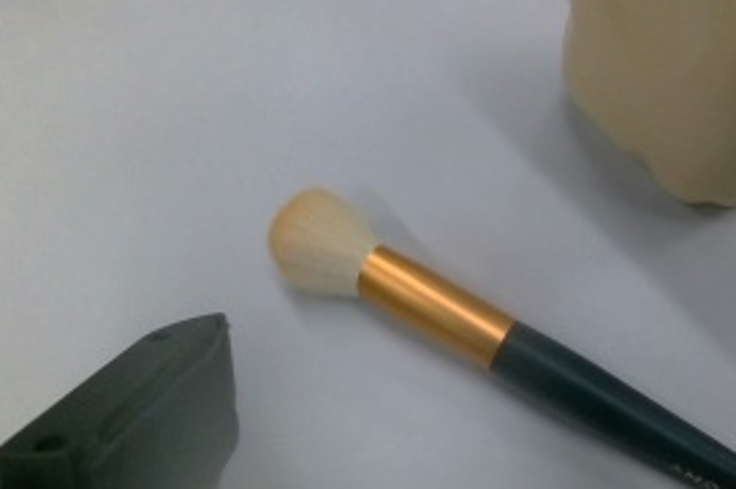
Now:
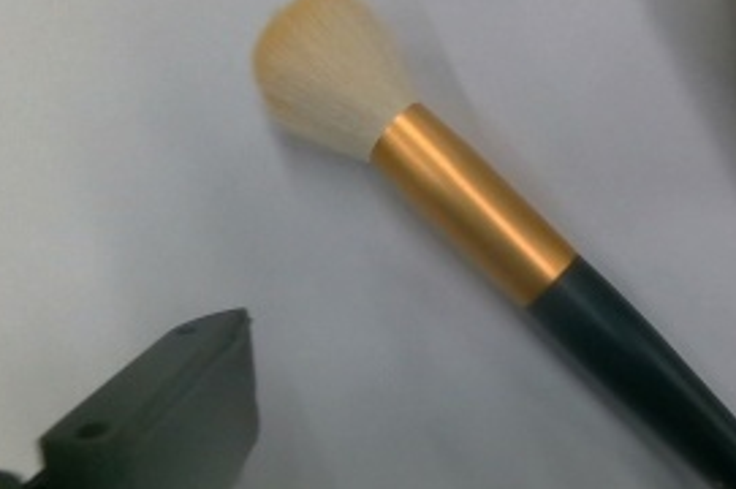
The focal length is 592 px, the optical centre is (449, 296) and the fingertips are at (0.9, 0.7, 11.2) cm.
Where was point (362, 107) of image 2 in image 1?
[344, 254]
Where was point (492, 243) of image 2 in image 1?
[453, 327]
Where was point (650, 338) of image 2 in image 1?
[599, 374]
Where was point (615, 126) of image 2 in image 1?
[526, 235]
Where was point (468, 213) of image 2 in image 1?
[431, 310]
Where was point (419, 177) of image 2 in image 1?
[392, 293]
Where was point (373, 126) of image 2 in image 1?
[354, 266]
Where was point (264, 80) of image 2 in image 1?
[277, 252]
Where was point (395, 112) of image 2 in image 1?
[367, 253]
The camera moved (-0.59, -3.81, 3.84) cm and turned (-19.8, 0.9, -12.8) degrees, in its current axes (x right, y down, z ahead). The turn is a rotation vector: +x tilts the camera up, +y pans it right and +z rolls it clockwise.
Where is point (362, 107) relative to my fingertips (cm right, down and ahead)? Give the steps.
Same point in image 1: (344, 254)
Lens distortion: small
With the camera's turn undone = (344, 254) rotated by (19.8, -0.9, 12.8) degrees = (361, 9)
Disparity in y = 9 - 107 = -98 px
Pixels from centre = 9 - 296 = -287 px
Depth = (focal length × move down - pixels from centre × move ahead) / disparity = (592 × (-3.81) - (-287) × 3.84) / (-98) = (-2255.52 - (-1102.08)) / (-98) = -1153.44 / (-98) = 11.8 cm
Right of the camera = (x - centre x) × depth / focal length = (362 - 449) × 11.8 / 592 = -1.7 cm
Down from the camera = (y - centre y) × depth / focal length = (107 - 296) × 11.8 / 592 = -3.8 cm
From the fingertips = (right, down, depth) - fingertips = (-1.7, -3.8, 11.8) - (0.9, 0.7, 11.2) = (-2.6, -4.5, 0.6) cm
Between the fingers? no
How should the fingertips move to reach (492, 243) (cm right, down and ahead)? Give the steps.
Same point in image 1: (453, 327)
Lens distortion: small
With the camera's turn undone = (453, 327) rotated by (19.8, -0.9, 12.8) degrees = (460, 118)
Disparity in y = 118 - 243 = -125 px
Pixels from centre = 118 - 296 = -178 px
Depth = (focal length × move down - pixels from centre × move ahead) / disparity = (592 × (-3.81) - (-178) × 3.84) / (-125) = (-2255.52 - (-683.52)) / (-125) = -1572 / (-125) = 12.6 cm
Right of the camera = (x - centre x) × depth / focal length = (492 - 449) × 12.6 / 592 = 0.9 cm
Down from the camera = (y - centre y) × depth / focal length = (243 - 296) × 12.6 / 592 = -1.1 cm
From the fingertips = (right, down, depth) - fingertips = (0.9, -1.1, 12.6) - (0.9, 0.7, 11.2) = (0.0, -1.8, 1.4) cm
Between the fingers? no
